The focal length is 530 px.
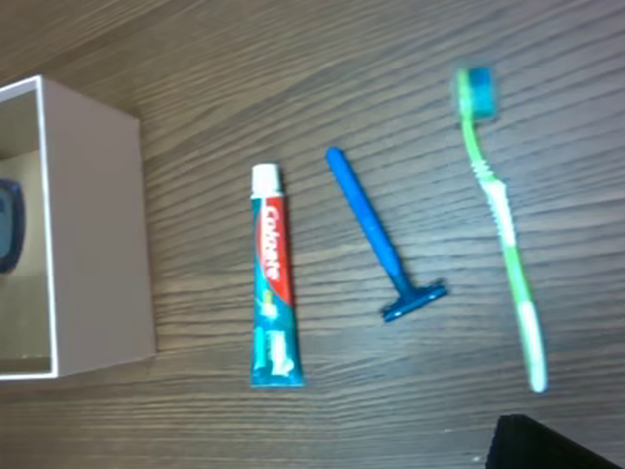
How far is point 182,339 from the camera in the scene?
0.378 metres

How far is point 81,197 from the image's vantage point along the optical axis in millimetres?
326

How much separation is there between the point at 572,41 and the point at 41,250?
0.408 m

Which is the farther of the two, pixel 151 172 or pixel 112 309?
pixel 151 172

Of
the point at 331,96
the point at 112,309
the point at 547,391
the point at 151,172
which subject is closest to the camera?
the point at 547,391

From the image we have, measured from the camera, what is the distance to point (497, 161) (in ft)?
1.070

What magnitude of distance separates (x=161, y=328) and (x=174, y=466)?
10.2 centimetres

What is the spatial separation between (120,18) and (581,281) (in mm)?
383

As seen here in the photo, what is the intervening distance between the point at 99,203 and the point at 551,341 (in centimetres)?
28.7

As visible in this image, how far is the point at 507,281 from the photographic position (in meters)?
0.318

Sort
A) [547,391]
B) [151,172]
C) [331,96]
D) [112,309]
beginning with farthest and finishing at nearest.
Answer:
[151,172], [331,96], [112,309], [547,391]

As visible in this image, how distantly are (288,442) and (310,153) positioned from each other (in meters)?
0.194

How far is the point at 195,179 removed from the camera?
0.387 metres

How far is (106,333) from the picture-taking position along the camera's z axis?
1.080 ft

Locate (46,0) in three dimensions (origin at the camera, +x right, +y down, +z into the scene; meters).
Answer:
(-0.240, -0.212, 0.451)

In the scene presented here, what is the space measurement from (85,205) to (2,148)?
0.154 meters

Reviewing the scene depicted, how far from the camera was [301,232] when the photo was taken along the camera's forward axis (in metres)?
0.358

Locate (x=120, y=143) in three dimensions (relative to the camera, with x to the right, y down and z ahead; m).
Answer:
(-0.142, -0.068, 0.377)

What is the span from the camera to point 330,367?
0.343 metres

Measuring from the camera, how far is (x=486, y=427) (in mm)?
314

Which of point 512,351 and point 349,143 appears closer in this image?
point 512,351

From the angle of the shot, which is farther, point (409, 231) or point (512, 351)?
point (409, 231)

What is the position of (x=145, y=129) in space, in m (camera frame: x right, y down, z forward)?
(-0.132, -0.084, 0.405)
